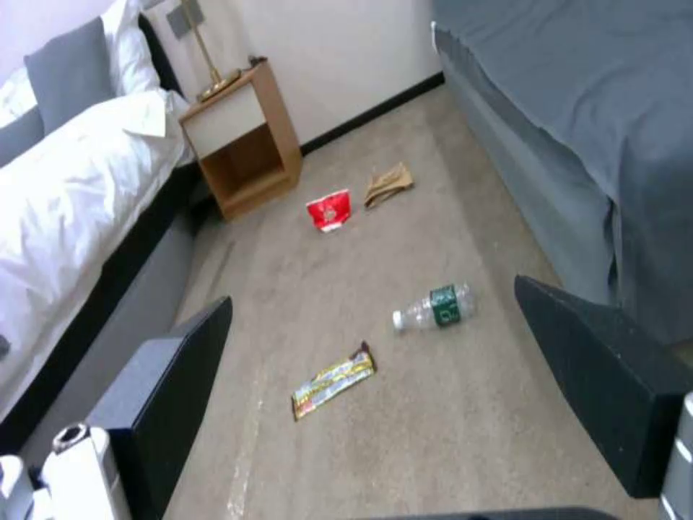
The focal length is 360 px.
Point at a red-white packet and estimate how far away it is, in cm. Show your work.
Location: (329, 209)
Opposite edges: (311, 219), (350, 204)
Apparent size = √((350 - 311)² + (219 - 204)²) = 42 px
True size ≈ 15.2 cm
Distance from the camera = focal length · true size / apparent size = 360 · 15.2 / 42 = 130.3 cm
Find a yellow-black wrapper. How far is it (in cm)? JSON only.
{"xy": [334, 379], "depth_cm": 82.2}
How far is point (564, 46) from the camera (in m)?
0.704
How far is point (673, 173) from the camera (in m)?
0.391
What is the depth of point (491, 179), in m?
1.085
